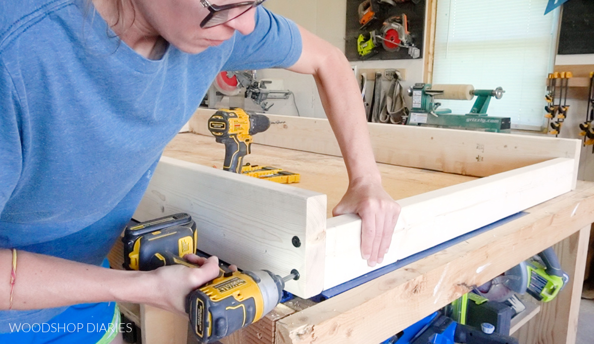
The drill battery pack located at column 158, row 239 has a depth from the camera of 0.982 metres.
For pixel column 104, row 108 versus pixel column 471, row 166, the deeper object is pixel column 471, row 166.
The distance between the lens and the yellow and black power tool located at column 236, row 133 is 1.571 metres.
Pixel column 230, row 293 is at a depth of 0.861 metres.
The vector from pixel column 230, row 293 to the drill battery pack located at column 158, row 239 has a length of 0.184 metres.
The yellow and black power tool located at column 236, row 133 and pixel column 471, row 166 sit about 0.592 metres from each other.
